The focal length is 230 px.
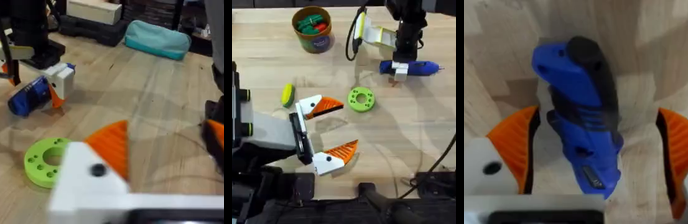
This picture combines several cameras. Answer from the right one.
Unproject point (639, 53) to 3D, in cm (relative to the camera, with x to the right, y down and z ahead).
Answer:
(4.8, -4.5, 17.0)

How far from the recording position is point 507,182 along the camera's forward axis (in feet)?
0.481

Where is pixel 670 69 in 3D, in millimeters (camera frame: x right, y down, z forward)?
(79, -36, 184)

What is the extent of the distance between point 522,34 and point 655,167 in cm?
25.0

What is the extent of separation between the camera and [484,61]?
0.560ft

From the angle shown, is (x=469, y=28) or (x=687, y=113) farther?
(x=687, y=113)

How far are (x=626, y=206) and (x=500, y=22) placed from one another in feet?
1.237

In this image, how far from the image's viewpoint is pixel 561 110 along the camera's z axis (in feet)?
0.506

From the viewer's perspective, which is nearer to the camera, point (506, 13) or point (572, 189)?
point (506, 13)

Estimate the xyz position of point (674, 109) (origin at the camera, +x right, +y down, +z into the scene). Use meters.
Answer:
(0.100, -0.002, 0.223)

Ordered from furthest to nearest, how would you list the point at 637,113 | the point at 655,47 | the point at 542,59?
the point at 637,113 > the point at 655,47 > the point at 542,59

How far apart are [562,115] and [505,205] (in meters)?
0.063

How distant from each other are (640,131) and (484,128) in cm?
15.9

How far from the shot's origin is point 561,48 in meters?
0.152

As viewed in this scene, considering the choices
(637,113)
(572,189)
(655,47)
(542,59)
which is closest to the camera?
(542,59)

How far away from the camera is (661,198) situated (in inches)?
15.69

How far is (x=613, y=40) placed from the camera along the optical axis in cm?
16.1

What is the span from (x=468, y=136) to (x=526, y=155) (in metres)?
0.095

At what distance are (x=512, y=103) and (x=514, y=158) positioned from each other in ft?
0.184

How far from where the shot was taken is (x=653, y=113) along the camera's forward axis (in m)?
0.224

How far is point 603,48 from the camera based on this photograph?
166mm

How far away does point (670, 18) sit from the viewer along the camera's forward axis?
0.494ft

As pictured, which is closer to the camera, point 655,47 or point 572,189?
point 655,47
